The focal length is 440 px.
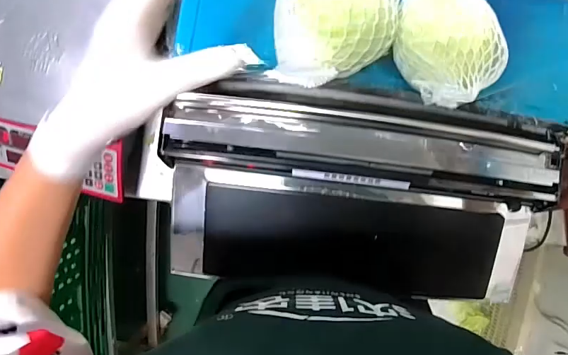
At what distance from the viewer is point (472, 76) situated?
37.0cm

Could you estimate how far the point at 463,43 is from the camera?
13.84 inches

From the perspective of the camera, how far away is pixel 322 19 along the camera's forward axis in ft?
1.151

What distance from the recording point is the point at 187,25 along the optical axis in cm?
46.1

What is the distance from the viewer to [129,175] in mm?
637

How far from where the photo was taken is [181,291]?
139.8 cm

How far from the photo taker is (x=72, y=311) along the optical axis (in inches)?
29.63

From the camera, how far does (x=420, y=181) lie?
0.523 m
